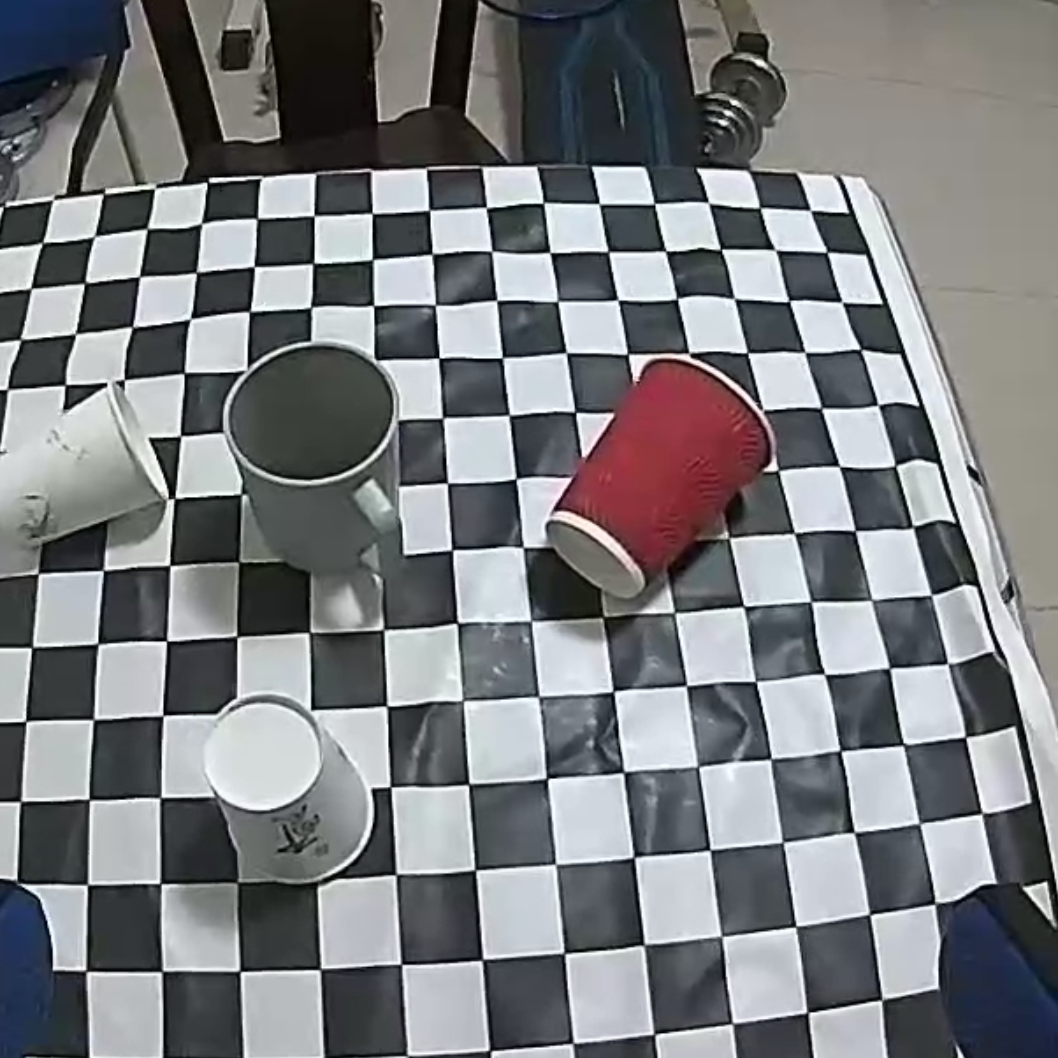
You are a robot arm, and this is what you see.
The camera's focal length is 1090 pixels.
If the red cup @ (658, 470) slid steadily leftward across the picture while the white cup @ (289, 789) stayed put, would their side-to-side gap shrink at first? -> yes
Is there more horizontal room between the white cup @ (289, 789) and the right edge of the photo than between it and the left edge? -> yes
